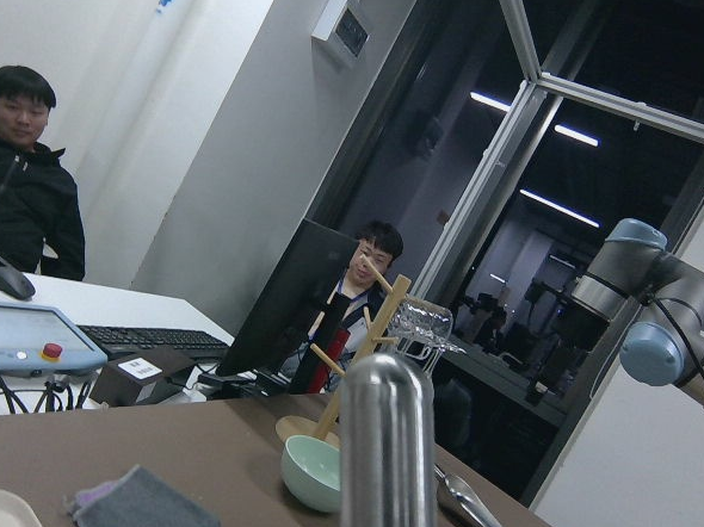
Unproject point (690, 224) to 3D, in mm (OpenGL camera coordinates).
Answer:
(1335, 153, -2198)

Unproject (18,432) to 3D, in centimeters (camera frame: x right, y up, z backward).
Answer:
(-36.8, -18.6, -60.4)

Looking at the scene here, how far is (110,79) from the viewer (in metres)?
2.471

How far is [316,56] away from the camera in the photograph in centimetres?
262.0

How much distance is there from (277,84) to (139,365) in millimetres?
1779

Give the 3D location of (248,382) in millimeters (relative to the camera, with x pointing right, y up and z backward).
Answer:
(-242, -279, -1295)

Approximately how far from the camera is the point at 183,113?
234.8 cm

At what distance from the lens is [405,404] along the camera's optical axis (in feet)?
0.424

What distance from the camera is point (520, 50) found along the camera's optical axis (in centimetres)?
124.0

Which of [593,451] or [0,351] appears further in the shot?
[593,451]

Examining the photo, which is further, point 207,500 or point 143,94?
point 143,94

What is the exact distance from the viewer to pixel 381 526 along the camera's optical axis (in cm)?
11.9

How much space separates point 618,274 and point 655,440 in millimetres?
1599

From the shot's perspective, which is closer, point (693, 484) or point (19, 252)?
point (19, 252)

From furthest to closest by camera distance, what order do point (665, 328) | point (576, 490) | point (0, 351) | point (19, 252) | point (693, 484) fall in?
point (576, 490) > point (693, 484) > point (19, 252) > point (0, 351) > point (665, 328)

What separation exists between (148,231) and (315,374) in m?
1.414

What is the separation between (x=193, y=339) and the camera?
1.423 metres

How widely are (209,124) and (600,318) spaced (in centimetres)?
188.9

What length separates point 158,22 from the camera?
2349 mm

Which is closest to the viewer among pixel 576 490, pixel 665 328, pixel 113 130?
pixel 665 328

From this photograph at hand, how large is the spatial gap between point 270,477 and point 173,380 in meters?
0.372

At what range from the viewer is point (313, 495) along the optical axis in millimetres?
737

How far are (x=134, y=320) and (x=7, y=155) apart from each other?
90.1 centimetres
